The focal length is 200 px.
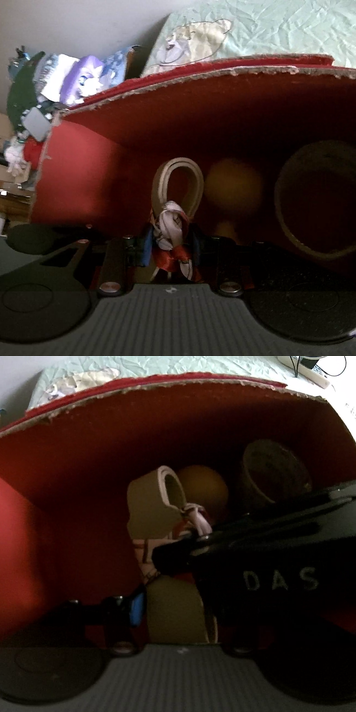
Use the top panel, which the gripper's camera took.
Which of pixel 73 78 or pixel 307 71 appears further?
pixel 73 78

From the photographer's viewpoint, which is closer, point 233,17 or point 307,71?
point 307,71

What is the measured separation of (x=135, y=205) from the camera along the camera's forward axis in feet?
0.856

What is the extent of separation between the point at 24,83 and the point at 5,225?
1.717m

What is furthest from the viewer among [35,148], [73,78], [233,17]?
[35,148]

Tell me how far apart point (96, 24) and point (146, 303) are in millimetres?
591

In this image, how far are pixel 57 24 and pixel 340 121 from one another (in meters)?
0.652

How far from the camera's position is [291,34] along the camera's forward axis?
0.623ft

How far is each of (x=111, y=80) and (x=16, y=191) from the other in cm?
86.9

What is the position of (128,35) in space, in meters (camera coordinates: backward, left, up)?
(-0.430, 0.128, 0.377)

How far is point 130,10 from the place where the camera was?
1.133 ft

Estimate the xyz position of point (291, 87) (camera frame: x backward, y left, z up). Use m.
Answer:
(-0.078, -0.054, 0.042)

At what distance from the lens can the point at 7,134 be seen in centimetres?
71.3

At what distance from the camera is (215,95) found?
4.13 inches

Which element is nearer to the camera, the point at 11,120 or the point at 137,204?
the point at 137,204

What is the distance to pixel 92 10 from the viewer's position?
33.9cm

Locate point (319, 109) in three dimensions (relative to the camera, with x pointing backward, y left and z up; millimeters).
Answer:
(-84, -76, 36)

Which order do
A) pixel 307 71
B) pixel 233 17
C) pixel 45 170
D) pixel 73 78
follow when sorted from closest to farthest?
pixel 307 71
pixel 45 170
pixel 233 17
pixel 73 78

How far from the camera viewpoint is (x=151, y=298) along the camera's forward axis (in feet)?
0.166

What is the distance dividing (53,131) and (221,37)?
0.872 ft

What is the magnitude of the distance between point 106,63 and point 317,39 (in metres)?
0.441

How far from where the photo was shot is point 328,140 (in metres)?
0.109

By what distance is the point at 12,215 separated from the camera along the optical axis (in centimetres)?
150.2
